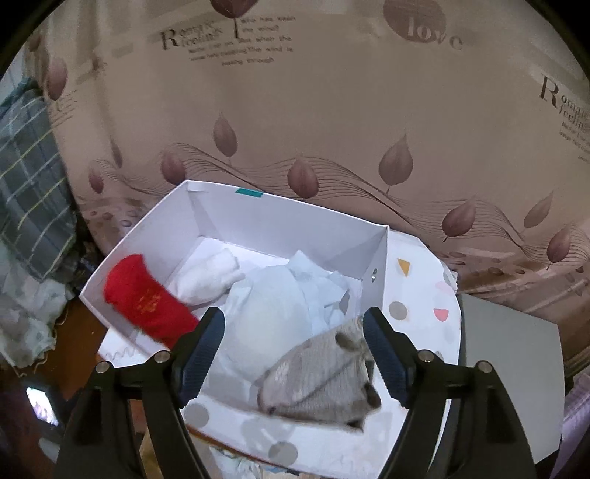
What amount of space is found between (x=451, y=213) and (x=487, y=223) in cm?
8.0

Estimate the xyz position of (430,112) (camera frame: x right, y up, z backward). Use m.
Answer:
(0.182, 0.184, -0.222)

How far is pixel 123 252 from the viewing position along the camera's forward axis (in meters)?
0.22

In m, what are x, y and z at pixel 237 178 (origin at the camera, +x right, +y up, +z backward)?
(-0.115, 0.145, -0.432)

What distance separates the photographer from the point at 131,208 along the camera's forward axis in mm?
487

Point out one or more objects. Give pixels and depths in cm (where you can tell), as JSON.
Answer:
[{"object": "leaf-printed bedspread", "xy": [332, 111], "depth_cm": 27.4}, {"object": "red roll", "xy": [148, 302], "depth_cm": 20.9}, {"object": "white box", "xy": [280, 217], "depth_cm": 30.2}, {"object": "grey patterned underwear", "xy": [325, 380]}]

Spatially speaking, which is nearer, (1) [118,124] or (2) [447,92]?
(2) [447,92]

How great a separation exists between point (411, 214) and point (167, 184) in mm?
519

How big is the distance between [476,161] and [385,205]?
186 millimetres

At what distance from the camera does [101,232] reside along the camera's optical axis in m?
0.52

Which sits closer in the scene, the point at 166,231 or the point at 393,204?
the point at 166,231

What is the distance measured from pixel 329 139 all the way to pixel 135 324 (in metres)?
0.36

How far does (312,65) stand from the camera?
0.22 meters

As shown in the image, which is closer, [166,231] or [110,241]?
[166,231]

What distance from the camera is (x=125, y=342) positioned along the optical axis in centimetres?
23.4

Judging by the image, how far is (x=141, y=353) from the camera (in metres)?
0.23

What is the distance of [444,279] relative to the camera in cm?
34.0

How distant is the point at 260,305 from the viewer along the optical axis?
0.776 ft
